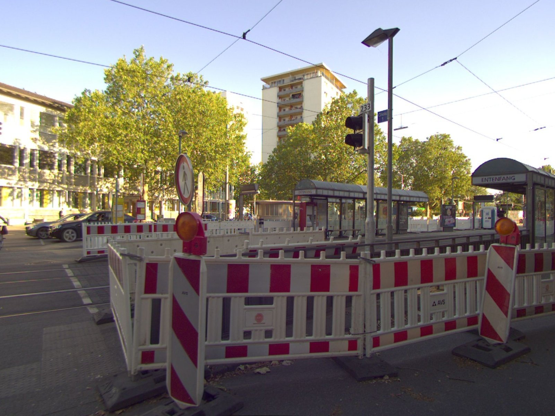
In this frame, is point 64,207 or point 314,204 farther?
point 64,207

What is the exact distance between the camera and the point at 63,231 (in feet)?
56.2

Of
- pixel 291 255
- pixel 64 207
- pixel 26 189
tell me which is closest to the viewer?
pixel 291 255

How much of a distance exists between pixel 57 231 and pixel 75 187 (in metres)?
22.8

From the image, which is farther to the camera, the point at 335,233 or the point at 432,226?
the point at 432,226

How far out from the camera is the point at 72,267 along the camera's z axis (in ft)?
29.9

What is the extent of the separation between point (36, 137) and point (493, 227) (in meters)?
45.5

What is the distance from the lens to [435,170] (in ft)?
216

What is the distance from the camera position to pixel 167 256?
16.5ft

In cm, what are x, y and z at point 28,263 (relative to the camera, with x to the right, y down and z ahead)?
(-705, 153, 936)

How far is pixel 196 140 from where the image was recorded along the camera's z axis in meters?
35.6

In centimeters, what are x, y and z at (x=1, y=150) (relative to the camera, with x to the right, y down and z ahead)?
(-2705, -537, 3237)

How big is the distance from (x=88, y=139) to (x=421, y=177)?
60.2m

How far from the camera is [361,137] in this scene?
5.39m

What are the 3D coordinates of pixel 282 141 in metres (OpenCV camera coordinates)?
(0.92, -11.11, 59.87)

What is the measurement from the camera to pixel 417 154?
72288 millimetres

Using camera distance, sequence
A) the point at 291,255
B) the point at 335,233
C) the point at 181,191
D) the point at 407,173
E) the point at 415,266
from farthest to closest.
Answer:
the point at 407,173 > the point at 335,233 > the point at 291,255 > the point at 181,191 > the point at 415,266

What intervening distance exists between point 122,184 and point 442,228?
3634 centimetres

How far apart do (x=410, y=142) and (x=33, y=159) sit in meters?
66.8

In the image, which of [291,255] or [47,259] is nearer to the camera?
[291,255]

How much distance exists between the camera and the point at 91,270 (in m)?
8.50

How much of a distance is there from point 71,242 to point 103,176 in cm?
2801

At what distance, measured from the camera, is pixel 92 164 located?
38.7 m
